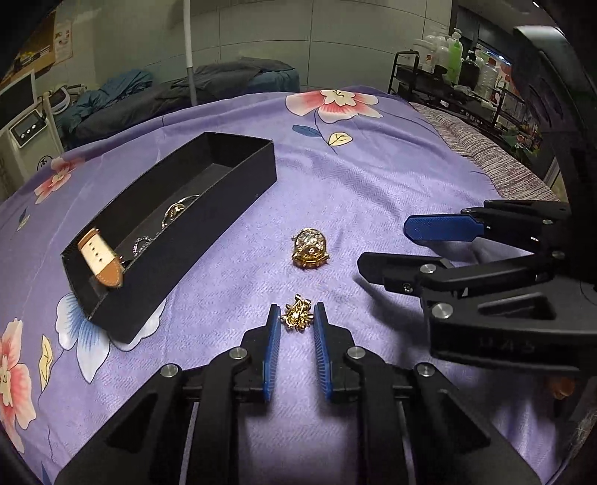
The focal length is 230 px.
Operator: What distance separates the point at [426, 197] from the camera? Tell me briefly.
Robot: The camera is 0.171 m from the point at [426, 197].
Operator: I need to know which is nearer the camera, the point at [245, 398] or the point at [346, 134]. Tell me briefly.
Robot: The point at [245, 398] is the nearer one.
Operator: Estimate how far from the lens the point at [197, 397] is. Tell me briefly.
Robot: Depth: 0.063 m.
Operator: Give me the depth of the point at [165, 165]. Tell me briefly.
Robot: I'd say 0.186 m.
